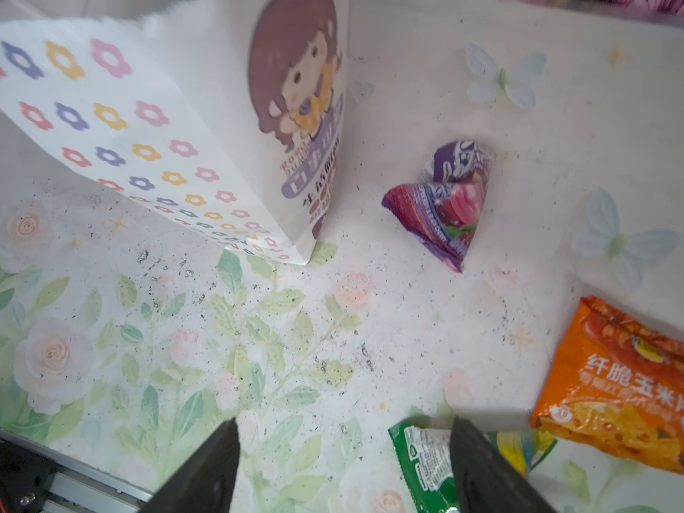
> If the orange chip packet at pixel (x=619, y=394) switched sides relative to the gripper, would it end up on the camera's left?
Yes
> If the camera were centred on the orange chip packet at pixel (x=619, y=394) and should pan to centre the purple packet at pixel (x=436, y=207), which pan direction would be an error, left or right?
Right
